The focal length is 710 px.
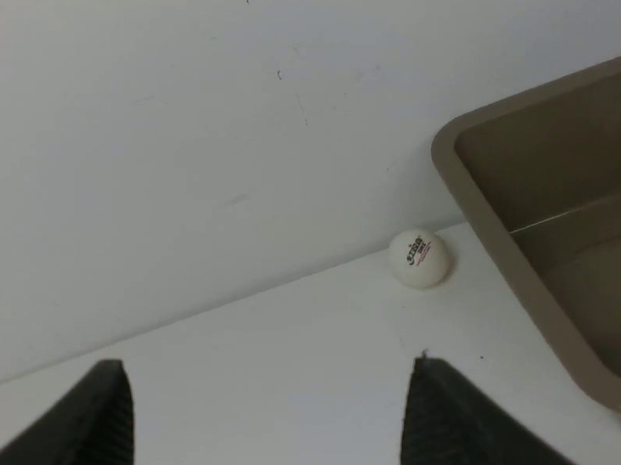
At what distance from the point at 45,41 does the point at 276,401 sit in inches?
10.10

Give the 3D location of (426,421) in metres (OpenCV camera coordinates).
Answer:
(0.017, 0.028, 0.105)

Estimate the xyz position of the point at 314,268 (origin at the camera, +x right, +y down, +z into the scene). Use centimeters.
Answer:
(0.3, 2.7, 52.2)

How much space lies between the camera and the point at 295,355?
1.556 feet

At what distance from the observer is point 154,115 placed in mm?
405

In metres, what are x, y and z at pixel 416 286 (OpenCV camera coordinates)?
(0.071, 0.036, 0.482)

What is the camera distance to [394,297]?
487mm

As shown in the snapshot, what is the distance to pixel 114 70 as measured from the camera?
380 millimetres

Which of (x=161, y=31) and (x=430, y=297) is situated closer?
(x=161, y=31)

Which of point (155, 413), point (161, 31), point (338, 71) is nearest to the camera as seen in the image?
point (161, 31)

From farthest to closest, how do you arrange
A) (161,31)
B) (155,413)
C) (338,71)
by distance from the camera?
(155,413)
(338,71)
(161,31)

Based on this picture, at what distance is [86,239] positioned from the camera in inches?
17.73

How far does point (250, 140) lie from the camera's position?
43.5 centimetres

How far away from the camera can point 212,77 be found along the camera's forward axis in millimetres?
399

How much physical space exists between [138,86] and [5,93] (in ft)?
0.234

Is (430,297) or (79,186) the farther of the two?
(430,297)

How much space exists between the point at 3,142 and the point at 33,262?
0.308 feet

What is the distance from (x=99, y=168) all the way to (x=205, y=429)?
18.0 cm

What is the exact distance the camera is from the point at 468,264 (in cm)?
49.0

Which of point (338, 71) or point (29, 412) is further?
point (29, 412)

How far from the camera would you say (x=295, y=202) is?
47.7 centimetres

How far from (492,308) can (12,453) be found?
408 mm

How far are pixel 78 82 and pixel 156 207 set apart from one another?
0.100 m
